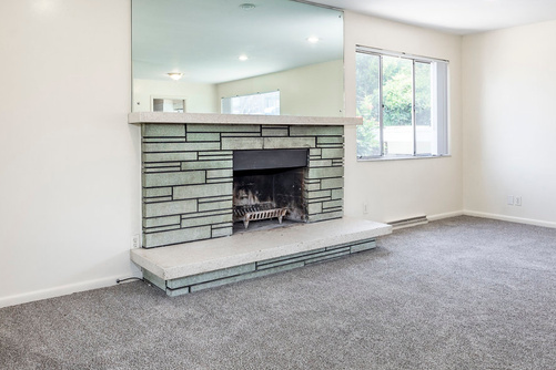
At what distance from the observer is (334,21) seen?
15.4 feet

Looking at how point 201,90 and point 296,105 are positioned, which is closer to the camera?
point 201,90

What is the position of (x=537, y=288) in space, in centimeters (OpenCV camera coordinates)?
(179, 69, 347)

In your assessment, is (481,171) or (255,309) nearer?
(255,309)

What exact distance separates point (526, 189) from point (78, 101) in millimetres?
4994

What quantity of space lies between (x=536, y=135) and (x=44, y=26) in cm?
518

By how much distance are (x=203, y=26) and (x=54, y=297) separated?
7.50ft

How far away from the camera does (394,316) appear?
9.67 feet

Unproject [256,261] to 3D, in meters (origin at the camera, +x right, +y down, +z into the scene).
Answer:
(-0.16, 0.54, 3.61)

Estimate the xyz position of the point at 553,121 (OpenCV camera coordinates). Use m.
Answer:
(3.06, -0.74, 5.33)

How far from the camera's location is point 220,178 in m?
3.95

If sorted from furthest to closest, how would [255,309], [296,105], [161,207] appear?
[296,105]
[161,207]
[255,309]

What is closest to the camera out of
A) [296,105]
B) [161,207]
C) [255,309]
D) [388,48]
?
[255,309]

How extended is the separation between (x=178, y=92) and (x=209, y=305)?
158 centimetres

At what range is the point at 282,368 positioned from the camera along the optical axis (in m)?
2.33

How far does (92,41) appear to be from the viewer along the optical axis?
10.6 feet

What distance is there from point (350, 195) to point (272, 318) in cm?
239

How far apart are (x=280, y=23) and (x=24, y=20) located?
7.18 feet

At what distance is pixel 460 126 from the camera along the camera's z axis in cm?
621

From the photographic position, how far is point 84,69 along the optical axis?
3.21 meters

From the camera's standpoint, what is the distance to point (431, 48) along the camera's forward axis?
5728mm

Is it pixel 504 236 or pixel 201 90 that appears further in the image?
pixel 504 236

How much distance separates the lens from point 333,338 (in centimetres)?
265
